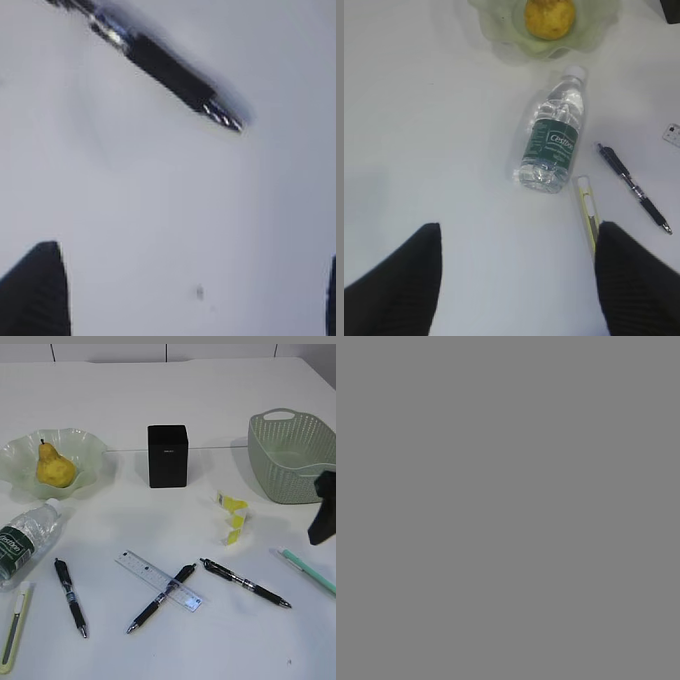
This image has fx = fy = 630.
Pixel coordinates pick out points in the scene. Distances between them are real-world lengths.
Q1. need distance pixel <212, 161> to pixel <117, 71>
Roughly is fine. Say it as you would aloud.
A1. Fifty-five millimetres

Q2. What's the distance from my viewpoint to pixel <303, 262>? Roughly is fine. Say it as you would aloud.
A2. Two hundred fifty-eight millimetres

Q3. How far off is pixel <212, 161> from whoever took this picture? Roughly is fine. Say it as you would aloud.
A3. Two hundred sixty millimetres

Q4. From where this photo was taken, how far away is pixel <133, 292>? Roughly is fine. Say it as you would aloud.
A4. Two hundred eighty-nine millimetres

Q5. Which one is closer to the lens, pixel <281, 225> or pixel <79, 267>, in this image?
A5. Pixel <281, 225>

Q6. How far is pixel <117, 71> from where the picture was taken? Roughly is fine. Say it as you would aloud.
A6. Two hundred sixty-four millimetres

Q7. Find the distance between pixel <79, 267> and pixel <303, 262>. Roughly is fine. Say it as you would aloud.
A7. One hundred three millimetres

